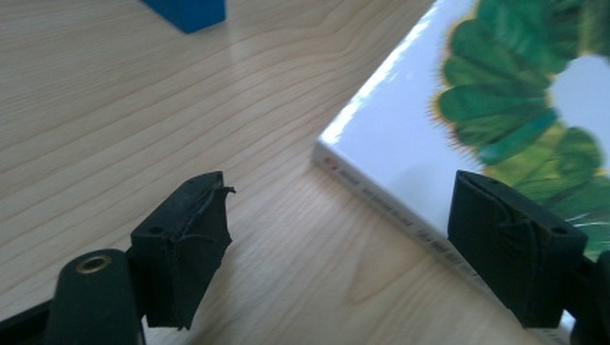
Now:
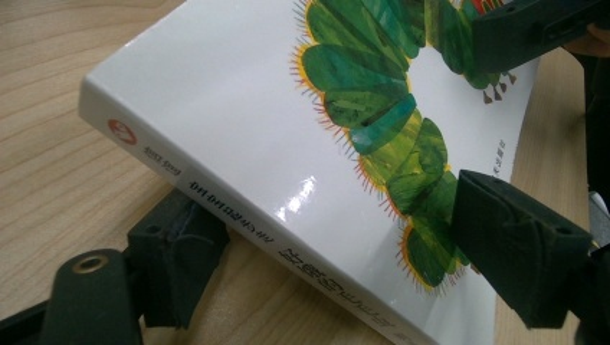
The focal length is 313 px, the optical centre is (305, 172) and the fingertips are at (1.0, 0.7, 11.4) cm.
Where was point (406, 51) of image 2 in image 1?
[551, 68]
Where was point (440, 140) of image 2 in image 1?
[591, 146]
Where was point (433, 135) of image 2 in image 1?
[582, 143]
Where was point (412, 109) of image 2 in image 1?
[552, 122]
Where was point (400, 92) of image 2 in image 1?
[537, 109]
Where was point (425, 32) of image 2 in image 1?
[579, 42]
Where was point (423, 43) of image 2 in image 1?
[576, 55]
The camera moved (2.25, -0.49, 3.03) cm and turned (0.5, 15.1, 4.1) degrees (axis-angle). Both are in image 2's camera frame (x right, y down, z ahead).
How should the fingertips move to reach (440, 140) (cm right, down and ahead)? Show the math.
Match in image 1: (591, 146)
Lens distortion: small, but the point shifts too little to triangulate reliably
Depth by eye: about 10.0 cm
Right of the camera = (x - centre x) * depth / focal length = (440 - 305) * 10.0 / 313 = 4.3 cm
Down from the camera = (y - centre y) * depth / focal length = (140 - 172) * 10.0 / 313 = -1.0 cm
Offset = (right, down, depth) - fingertips = (4.3, -1.0, 10.0) - (1.0, 0.7, 11.4) = (3.3, -1.7, -1.4) cm
Between the fingers? no
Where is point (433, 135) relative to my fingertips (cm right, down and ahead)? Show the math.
Match in image 1: (582, 143)
Lens distortion: small
Without the rotation = (582, 143) rotated by (-0.5, -15.1, -4.1) degrees = (458, 136)
Shift in x = 458 - 433 = 25 px
Pixels from centre = 458 - 305 = 153 px
Depth = (focal length * move right - pixels from centre * move ahead) / shift = (313 * 2.25 - 153 * 3.03) / 25 = (704.25 - 463.59) / 25 = 240.66 / 25 = 9.6 cm
Right of the camera = (x - centre x) * depth / focal length = (433 - 305) * 9.6 / 313 = 3.9 cm
Down from the camera = (y - centre y) * depth / focal length = (135 - 172) * 9.6 / 313 = -1.1 cm
Offset = (right, down, depth) - fingertips = (3.9, -1.1, 9.6) - (1.0, 0.7, 11.4) = (2.9, -1.8, -1.8) cm
Between the fingers? no
